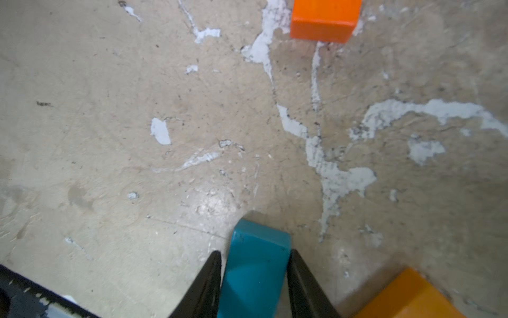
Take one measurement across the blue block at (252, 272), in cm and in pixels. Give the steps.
Physical size ≈ 2.9 cm
Opposite edges: (225, 267), (283, 279)
Size in pixels = √((283 − 225)² + (279 − 267)²) = 59 px
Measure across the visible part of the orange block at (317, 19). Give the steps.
Physical size ≈ 2.8 cm
Opposite edges: (291, 18), (357, 21)
Size in pixels = √((357 − 291)² + (21 − 18)²) = 66 px
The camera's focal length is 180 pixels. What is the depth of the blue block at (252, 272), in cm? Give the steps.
Distance from the camera = focal length × physical size ÷ size in pixels = 180 × 2.9 ÷ 59 = 8.8 cm
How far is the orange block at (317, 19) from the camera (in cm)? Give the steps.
Distance from the camera = focal length × physical size ÷ size in pixels = 180 × 2.8 ÷ 66 = 7.6 cm
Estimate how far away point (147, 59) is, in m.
0.11
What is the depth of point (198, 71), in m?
0.10
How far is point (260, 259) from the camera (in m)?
0.09
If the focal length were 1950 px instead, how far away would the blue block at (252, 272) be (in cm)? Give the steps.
Distance from the camera = focal length × physical size ÷ size in pixels = 1950 × 2.9 ÷ 59 = 95.8 cm
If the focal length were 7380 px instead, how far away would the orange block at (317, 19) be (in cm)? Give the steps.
Distance from the camera = focal length × physical size ÷ size in pixels = 7380 × 2.8 ÷ 66 = 313.1 cm
